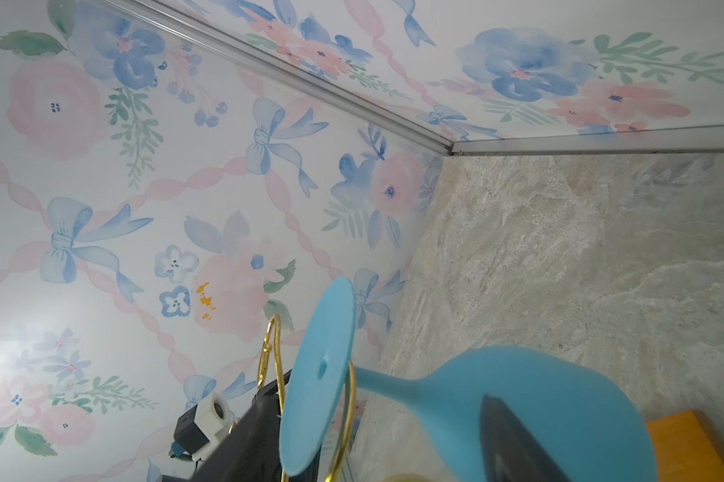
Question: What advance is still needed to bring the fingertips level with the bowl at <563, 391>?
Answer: 0.050m in the pointing direction.

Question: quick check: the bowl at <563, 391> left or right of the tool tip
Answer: Right for the bowl at <563, 391>.

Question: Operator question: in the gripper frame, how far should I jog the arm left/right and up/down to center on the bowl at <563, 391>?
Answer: The gripper should go 0.093m right and 0.056m down.

